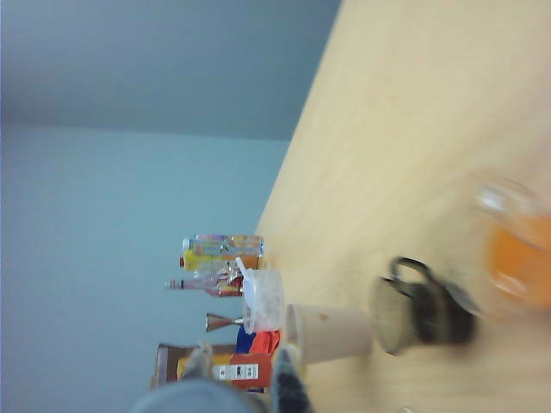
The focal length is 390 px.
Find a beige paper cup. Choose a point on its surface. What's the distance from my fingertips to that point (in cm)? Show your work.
Where the fingertips would meet: at (243, 357), depth ≈ 9.6 cm
Beige paper cup: at (328, 333), depth ≈ 45.2 cm
Ahead = object depth - fingertip depth = 45.2 - 9.6 = 35.6 cm
Right of the fingertips ≈ 6.4 cm
Down from the fingertips ≈ 11.1 cm
Total distance = sqrt(ahead^2 + right^2 + down^2) = sqrt(35.6^2 + 6.4^2 + 11.1^2) = 37.8 cm
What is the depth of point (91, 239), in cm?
202.6
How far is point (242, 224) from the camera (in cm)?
229.4
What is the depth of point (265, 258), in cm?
112.5
